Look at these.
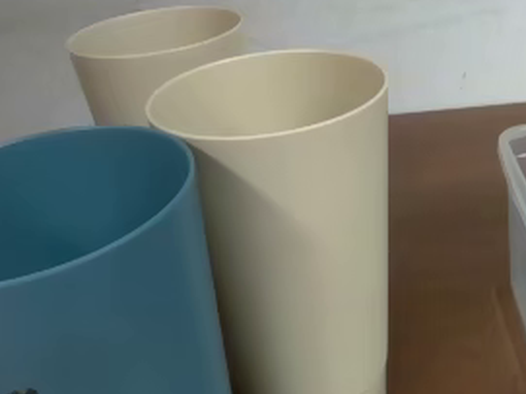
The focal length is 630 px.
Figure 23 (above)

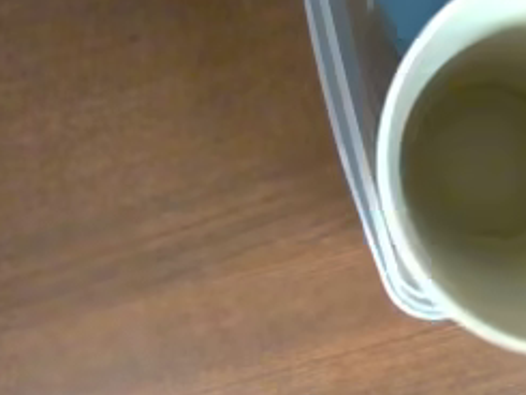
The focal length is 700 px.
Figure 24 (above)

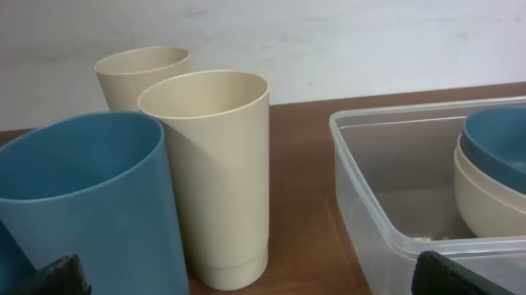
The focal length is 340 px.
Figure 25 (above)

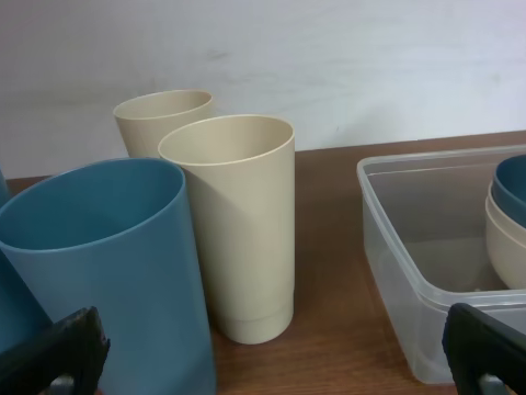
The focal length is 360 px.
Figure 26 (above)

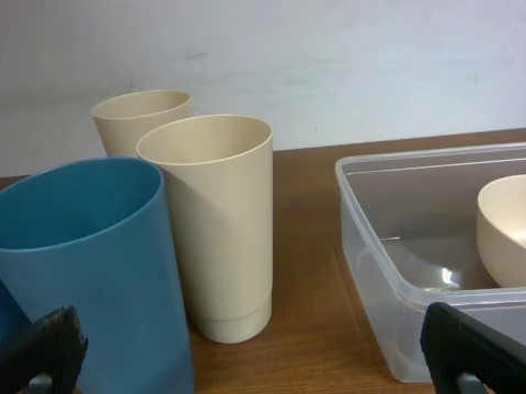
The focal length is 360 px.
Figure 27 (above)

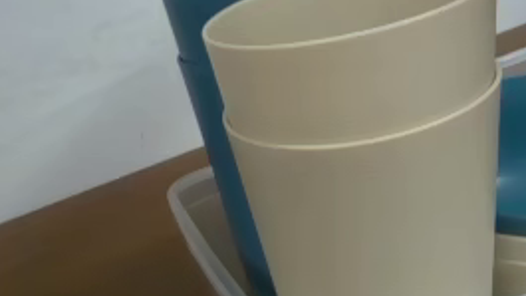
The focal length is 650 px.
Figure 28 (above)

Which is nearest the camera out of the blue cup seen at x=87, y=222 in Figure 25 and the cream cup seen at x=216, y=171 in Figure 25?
the blue cup
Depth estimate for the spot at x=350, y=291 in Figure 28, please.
8.4 inches
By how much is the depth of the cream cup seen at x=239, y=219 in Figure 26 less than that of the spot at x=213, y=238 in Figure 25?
1.4 inches
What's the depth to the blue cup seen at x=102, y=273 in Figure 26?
6.6 inches
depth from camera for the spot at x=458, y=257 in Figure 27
14.3 inches
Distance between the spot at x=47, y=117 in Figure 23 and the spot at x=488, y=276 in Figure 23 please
18.0 inches
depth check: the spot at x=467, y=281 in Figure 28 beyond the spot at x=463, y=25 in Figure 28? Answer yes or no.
yes
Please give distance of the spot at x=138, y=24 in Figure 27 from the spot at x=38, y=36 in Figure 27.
6.0 inches
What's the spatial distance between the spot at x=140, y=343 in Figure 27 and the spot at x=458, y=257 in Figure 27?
12.4 inches
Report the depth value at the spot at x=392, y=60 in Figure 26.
22.7 inches
